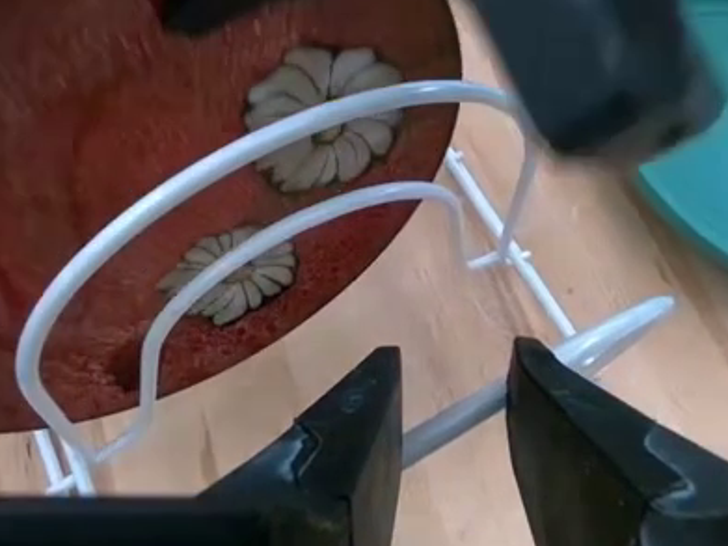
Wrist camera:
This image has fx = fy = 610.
Measure the spot at pixel column 660, row 21 to the spot at pixel column 602, row 138, straight line. (in millimetres) Just the number.
=> 16
distance from camera to the spot at pixel column 2, row 477? (in millimetres) Just the number.
=> 268
distance camera the spot at pixel column 660, row 21
(in millimetres) Just the number.
=> 73
